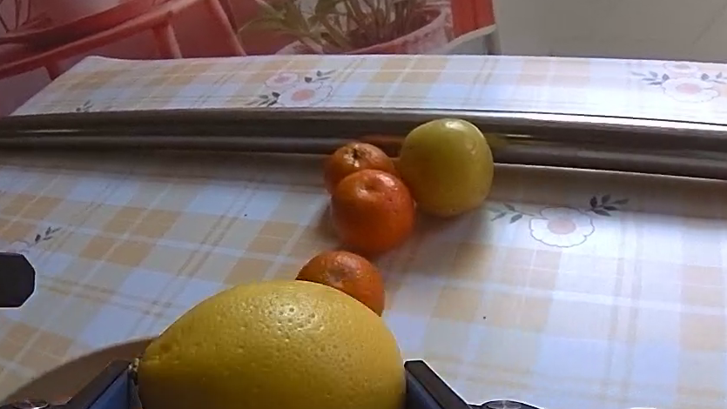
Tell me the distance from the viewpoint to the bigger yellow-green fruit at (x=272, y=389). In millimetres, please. 121
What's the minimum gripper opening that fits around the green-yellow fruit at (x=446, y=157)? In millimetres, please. 43
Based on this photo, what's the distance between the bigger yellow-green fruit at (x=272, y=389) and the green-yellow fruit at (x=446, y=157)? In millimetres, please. 197
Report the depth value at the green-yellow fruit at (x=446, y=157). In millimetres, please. 290
